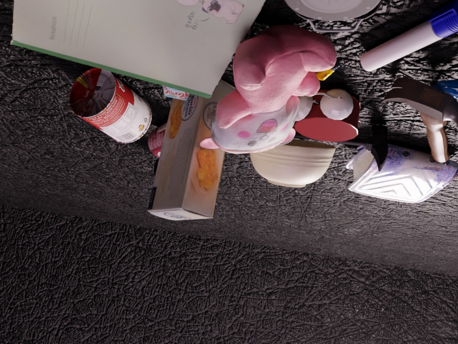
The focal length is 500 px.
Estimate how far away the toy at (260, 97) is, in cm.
63.1
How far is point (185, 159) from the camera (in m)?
0.733
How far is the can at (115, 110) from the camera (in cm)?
82.6
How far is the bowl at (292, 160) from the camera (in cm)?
87.9
